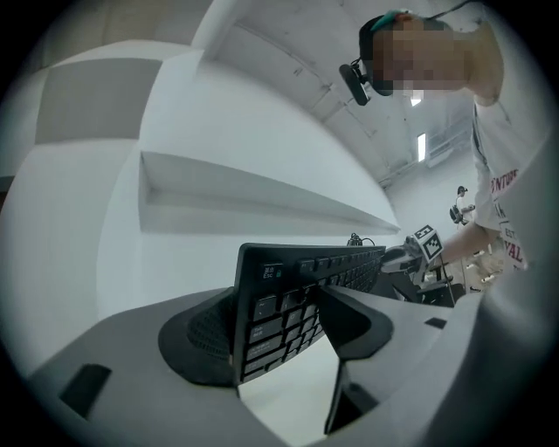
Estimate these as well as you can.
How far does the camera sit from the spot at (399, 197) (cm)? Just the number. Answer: 381
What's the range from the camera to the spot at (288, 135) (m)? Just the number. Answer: 0.68
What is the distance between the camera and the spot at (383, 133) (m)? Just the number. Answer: 1.93
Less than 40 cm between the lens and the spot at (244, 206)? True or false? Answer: false
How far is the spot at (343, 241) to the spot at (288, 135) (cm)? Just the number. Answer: 79
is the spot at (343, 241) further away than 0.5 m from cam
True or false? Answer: true
